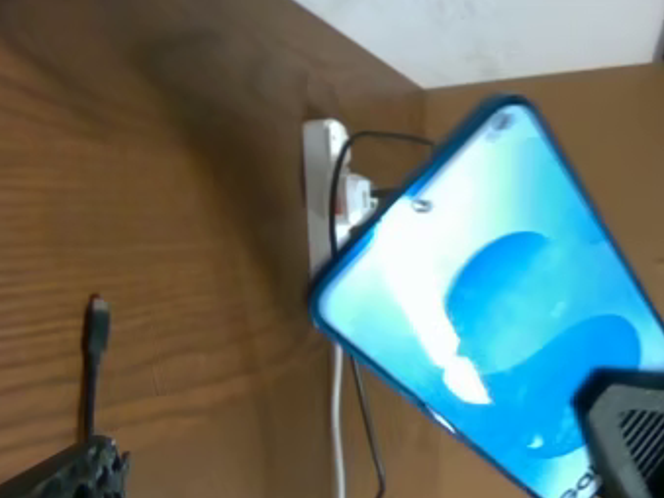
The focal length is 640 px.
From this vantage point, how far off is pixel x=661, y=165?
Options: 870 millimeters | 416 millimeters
870 millimeters
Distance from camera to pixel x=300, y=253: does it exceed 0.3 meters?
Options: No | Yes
Yes
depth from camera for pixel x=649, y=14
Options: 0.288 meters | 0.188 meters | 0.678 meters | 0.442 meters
0.678 meters
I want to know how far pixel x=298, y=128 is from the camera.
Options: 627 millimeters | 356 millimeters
627 millimeters
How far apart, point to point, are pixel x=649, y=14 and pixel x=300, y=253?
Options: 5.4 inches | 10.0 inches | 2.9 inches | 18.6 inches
18.6 inches
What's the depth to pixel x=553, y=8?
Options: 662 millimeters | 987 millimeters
662 millimeters
